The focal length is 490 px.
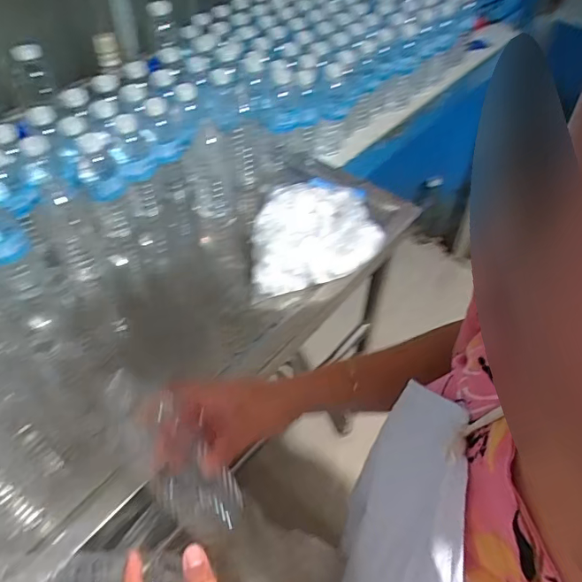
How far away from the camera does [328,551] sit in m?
0.784

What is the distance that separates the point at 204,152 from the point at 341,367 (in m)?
0.487

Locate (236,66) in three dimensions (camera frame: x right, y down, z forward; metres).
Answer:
(-0.092, -0.378, 0.834)

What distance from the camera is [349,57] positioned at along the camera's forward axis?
0.940 m

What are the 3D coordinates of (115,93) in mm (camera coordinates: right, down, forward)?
(-274, -308, 771)

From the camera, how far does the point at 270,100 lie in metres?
0.831

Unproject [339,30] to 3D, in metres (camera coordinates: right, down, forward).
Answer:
(0.098, -0.531, 1.009)

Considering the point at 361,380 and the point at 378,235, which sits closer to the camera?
the point at 361,380

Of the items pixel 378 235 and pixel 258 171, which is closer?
pixel 378 235

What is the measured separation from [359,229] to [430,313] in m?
1.408

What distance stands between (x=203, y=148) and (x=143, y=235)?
6.79 inches

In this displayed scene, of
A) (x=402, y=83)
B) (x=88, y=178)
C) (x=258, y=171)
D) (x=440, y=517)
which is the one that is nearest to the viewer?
(x=440, y=517)

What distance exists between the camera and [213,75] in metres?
0.819

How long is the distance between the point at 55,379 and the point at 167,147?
1.360 ft

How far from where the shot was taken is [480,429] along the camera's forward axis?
273mm

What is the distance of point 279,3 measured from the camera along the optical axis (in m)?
1.069

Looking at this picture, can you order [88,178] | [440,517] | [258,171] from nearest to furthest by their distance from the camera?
[440,517] < [88,178] < [258,171]

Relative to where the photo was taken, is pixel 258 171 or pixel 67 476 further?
pixel 258 171

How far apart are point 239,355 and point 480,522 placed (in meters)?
0.449

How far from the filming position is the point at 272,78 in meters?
0.846

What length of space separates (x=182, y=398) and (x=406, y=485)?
196 mm

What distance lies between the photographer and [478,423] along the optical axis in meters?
0.274

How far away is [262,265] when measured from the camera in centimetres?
70.7
